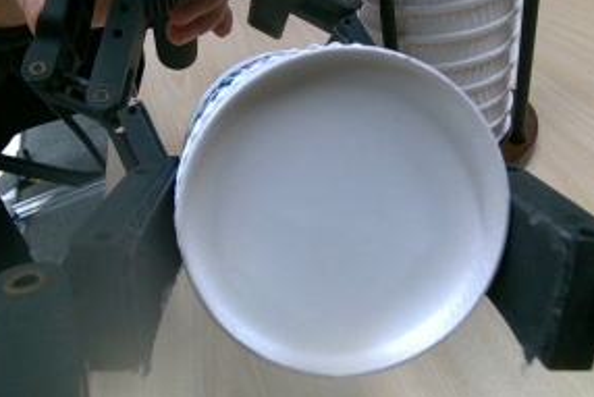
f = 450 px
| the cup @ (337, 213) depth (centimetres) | 8.1 |
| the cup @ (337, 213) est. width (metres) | 0.058 |
